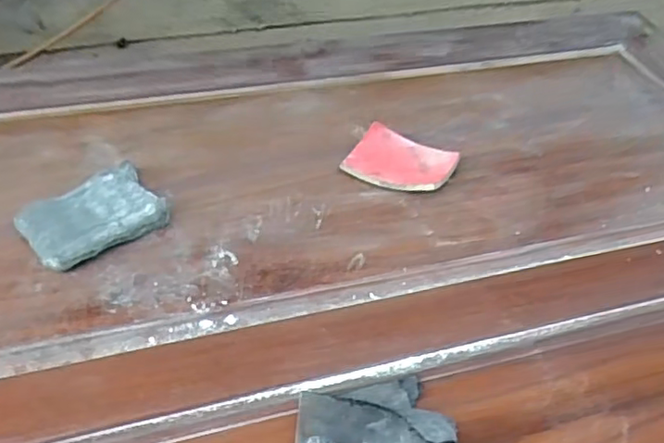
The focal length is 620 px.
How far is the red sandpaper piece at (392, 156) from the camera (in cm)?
60.8
